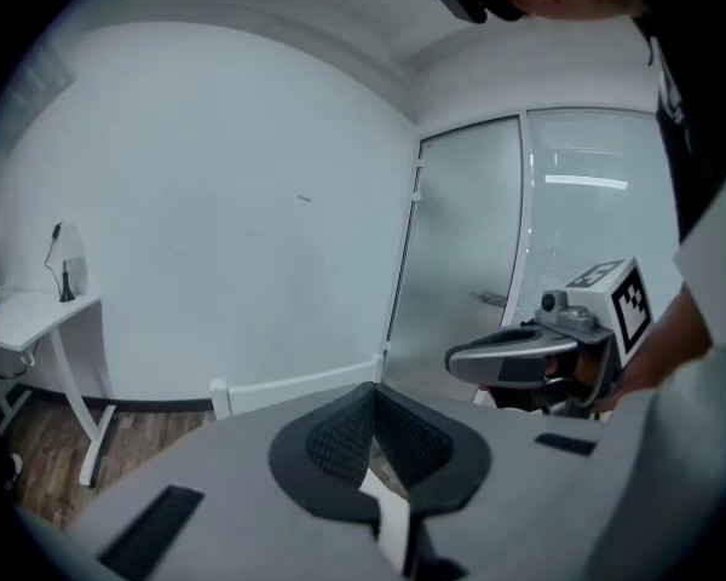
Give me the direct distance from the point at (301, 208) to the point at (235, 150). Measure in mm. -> ~542 mm
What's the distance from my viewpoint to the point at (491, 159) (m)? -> ~1.01 m
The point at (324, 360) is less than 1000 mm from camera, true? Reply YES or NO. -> NO
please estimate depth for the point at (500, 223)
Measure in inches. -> ~40 in
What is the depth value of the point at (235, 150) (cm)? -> ~78 cm
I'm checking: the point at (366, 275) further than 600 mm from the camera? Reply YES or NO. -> YES
